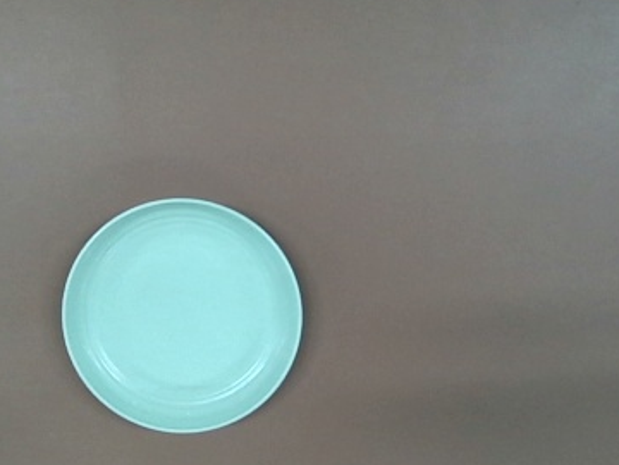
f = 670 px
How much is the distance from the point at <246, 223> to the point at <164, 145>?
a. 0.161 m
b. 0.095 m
b.
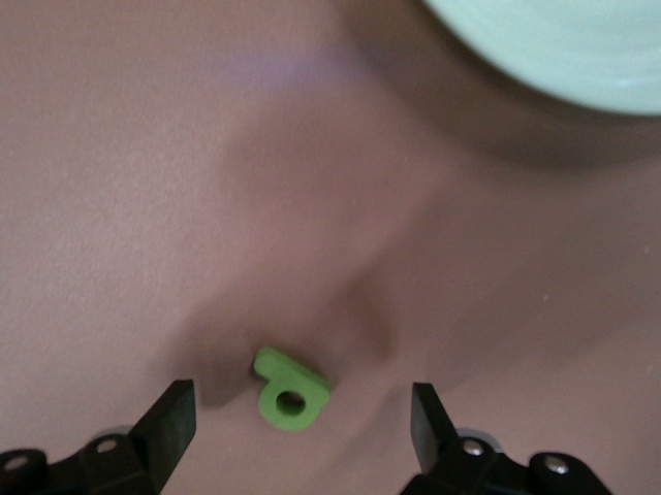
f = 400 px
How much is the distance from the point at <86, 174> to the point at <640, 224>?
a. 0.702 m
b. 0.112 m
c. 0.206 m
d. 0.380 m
c.
